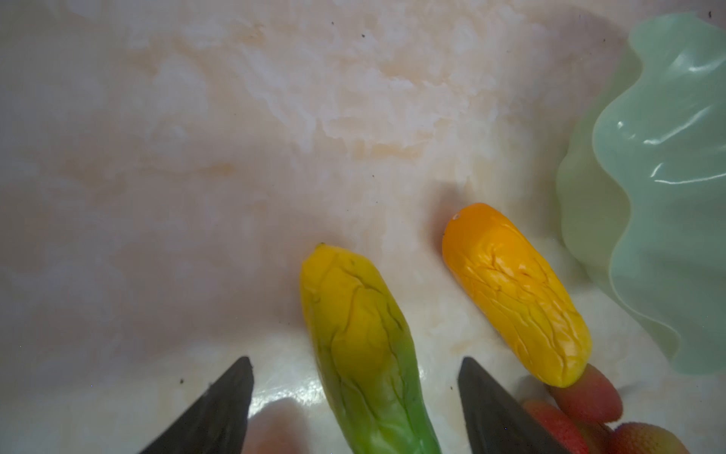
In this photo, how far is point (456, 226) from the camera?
0.15 metres

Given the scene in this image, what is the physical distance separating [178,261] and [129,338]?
38mm

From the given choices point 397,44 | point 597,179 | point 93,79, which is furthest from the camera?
point 397,44

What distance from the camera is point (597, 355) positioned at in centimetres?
22.0

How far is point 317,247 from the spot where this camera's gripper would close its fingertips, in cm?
6.6

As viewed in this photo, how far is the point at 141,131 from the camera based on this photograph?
124 millimetres

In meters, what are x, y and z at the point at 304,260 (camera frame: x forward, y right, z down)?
(0.145, -0.029, 0.019)

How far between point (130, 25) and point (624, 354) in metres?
0.42

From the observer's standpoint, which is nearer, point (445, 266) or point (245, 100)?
point (245, 100)

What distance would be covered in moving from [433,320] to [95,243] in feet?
0.61

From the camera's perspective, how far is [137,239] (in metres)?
0.12

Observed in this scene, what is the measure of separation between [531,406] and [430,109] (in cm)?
21.0

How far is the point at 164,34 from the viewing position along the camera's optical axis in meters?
0.13

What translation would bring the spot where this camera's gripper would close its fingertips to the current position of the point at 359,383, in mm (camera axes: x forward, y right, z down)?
(8, 2, 8)

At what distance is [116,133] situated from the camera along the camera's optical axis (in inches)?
4.74

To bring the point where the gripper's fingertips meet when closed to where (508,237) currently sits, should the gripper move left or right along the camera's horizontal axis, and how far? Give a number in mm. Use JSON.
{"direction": "right", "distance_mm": 85}

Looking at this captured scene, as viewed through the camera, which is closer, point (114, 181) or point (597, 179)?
point (114, 181)

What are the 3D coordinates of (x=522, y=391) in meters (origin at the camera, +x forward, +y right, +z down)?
(0.192, 0.126, 0.116)

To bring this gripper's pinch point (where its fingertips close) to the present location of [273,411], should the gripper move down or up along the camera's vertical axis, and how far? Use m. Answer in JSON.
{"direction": "down", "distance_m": 0.042}

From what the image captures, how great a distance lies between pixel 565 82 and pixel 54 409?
384mm

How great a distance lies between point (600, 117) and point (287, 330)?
206 millimetres

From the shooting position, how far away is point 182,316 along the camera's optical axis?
0.412ft

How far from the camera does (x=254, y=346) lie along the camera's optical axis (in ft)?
0.44

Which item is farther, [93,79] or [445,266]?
[445,266]

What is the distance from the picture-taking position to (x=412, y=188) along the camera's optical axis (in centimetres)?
17.0

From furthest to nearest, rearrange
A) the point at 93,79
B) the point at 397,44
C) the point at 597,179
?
the point at 397,44 → the point at 597,179 → the point at 93,79

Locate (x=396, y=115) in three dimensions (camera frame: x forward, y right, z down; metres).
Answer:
(0.168, 0.027, -0.068)
